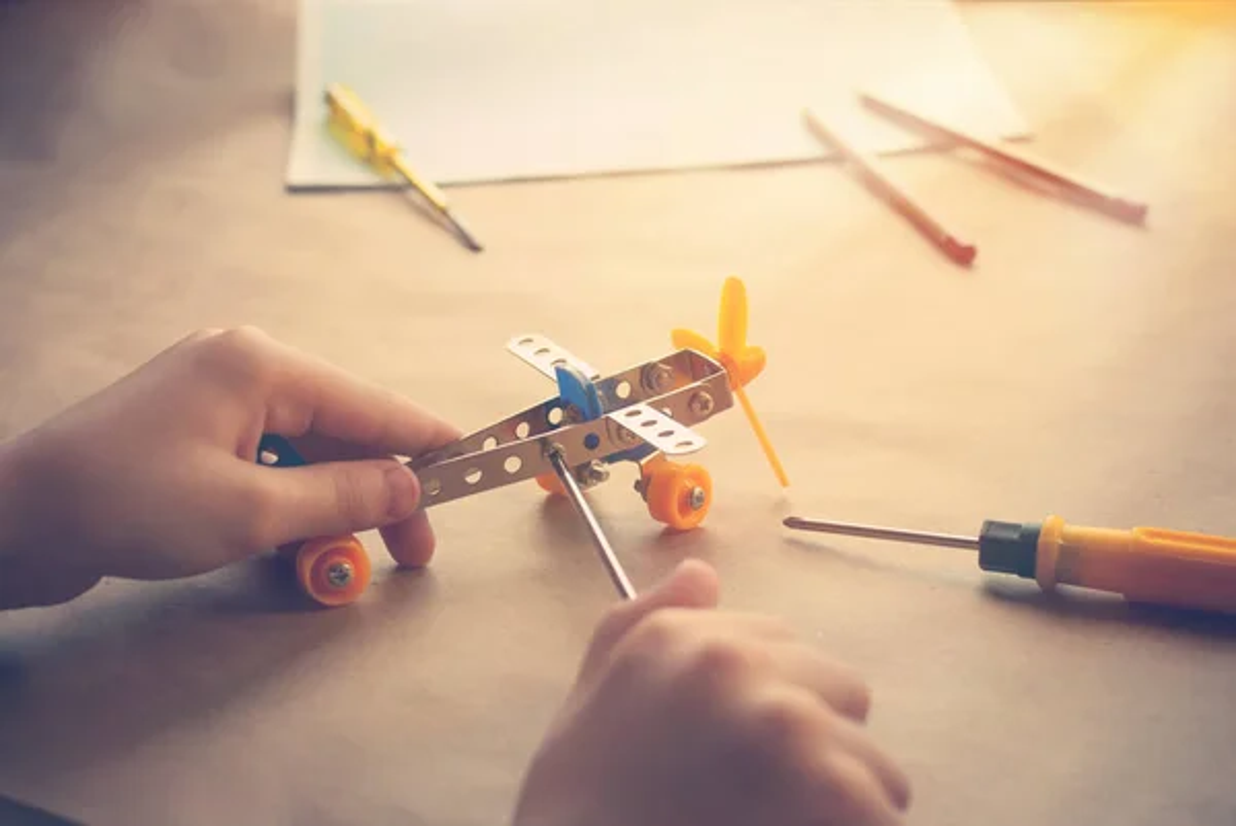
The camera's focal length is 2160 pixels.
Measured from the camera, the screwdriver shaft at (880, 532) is 49.6 cm away.
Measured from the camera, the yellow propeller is 50.9 cm away.
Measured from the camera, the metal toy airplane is 49.0 cm away.
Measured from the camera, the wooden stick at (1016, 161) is 66.3 cm away.
